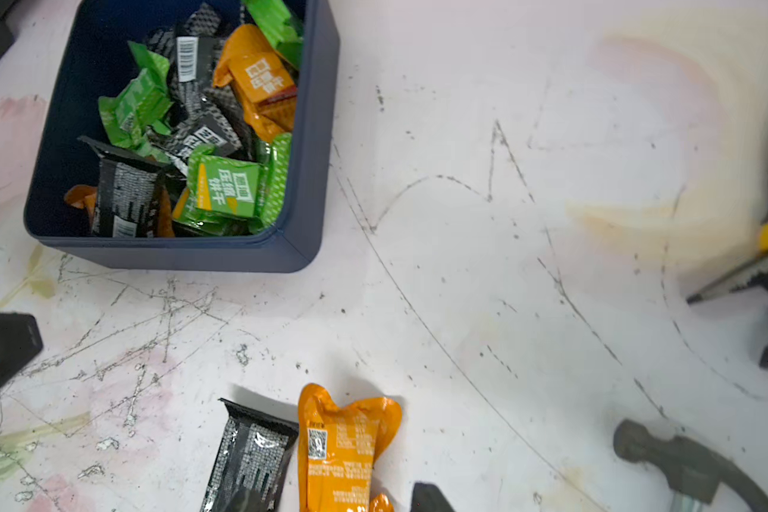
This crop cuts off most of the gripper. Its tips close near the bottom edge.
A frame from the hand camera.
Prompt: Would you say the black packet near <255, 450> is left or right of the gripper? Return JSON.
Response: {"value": "left"}

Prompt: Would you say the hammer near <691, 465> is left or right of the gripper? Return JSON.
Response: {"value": "right"}

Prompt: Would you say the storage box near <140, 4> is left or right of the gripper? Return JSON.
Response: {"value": "left"}

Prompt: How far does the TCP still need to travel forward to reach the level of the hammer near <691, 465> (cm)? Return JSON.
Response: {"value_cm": 6}

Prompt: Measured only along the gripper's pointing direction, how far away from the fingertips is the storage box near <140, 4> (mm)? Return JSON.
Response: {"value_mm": 293}

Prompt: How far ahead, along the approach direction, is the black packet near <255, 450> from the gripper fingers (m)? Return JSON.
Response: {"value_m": 0.10}

